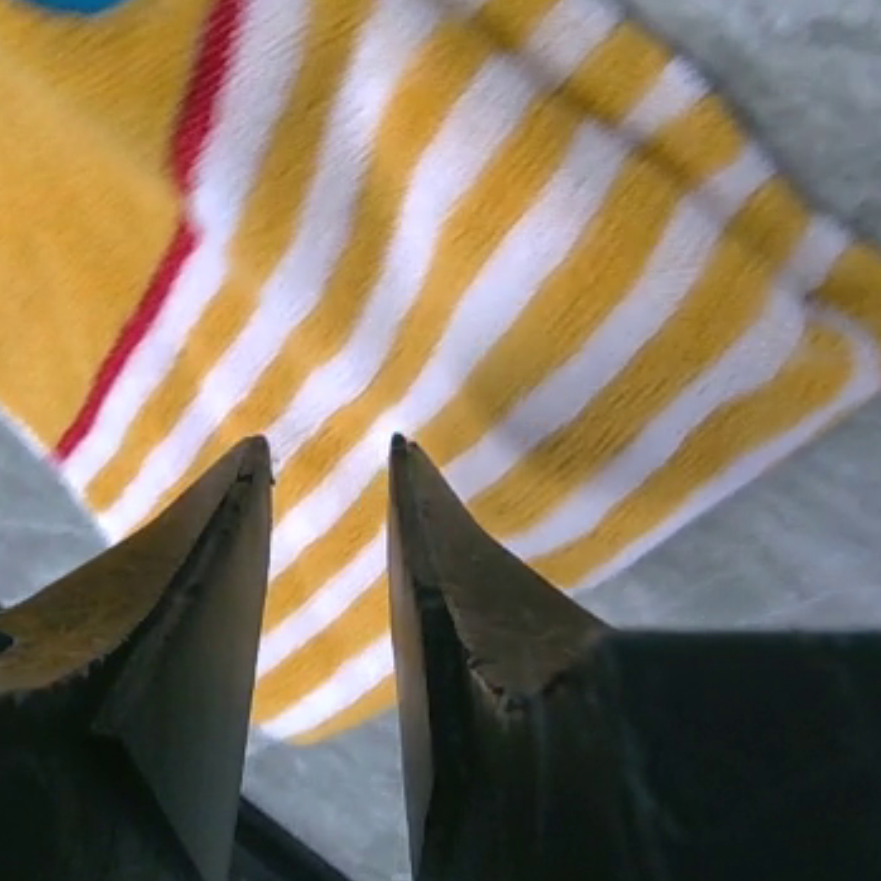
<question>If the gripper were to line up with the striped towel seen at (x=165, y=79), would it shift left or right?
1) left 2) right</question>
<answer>1</answer>
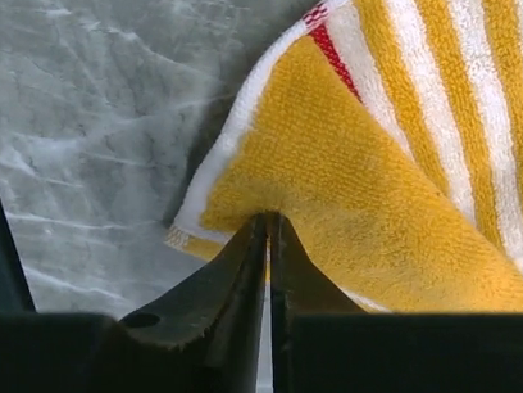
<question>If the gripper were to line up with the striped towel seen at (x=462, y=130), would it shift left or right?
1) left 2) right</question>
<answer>2</answer>
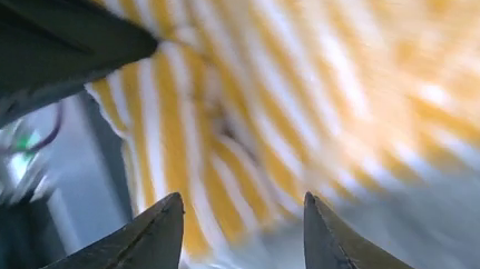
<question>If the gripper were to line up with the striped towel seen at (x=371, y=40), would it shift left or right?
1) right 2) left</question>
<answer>1</answer>
